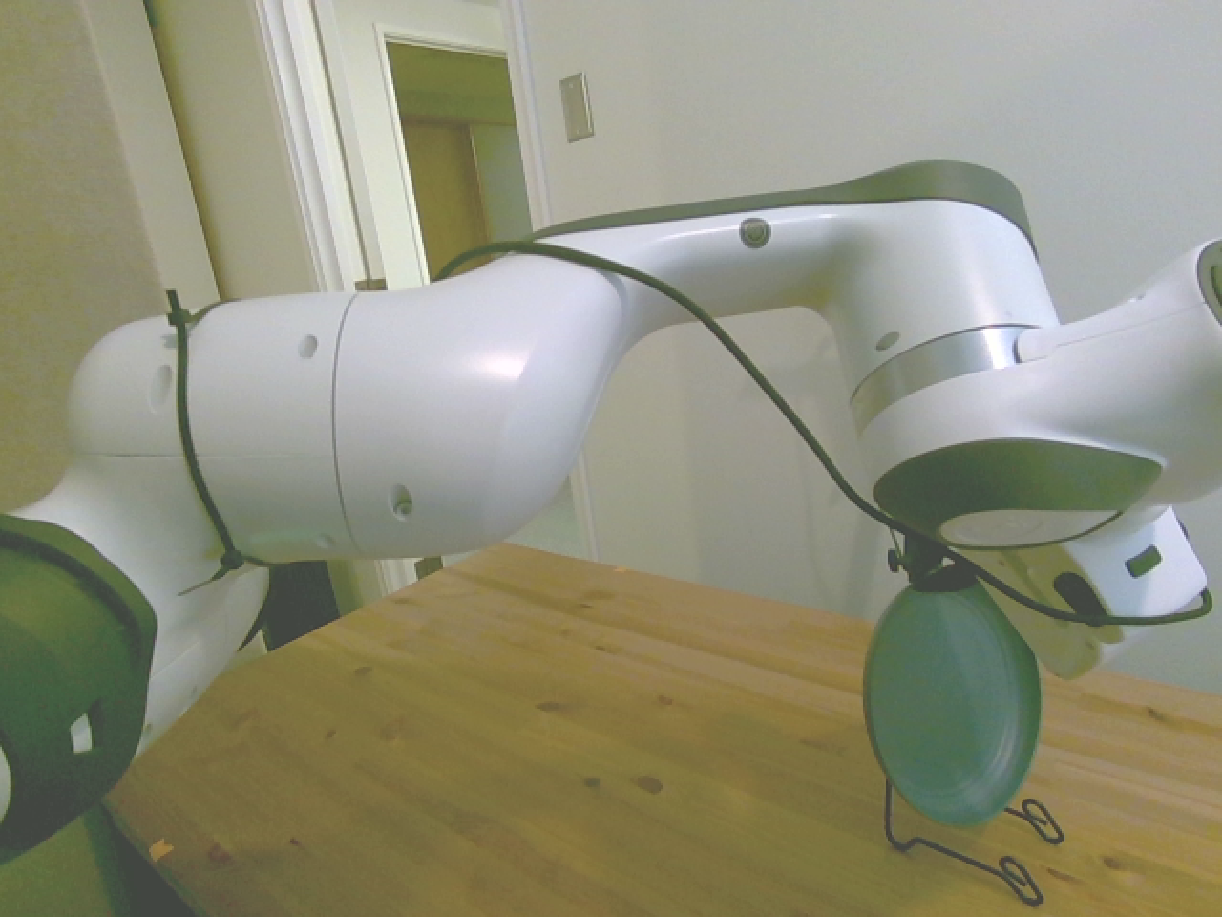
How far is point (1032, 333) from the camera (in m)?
0.30
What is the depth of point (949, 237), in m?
0.32
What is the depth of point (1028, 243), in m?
0.33
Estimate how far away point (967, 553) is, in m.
0.49
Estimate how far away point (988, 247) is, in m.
0.32
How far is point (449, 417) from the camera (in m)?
0.26
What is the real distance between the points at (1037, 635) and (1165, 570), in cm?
9.3
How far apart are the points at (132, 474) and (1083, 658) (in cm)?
47.7
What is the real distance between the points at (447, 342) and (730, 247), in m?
0.14
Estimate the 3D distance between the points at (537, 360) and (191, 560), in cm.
14.8
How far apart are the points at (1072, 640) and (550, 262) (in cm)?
36.6
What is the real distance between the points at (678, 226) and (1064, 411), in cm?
17.3
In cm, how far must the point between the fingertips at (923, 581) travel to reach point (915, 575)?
1.9
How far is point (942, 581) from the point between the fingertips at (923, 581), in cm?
4.4
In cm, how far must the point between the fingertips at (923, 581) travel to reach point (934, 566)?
4.8
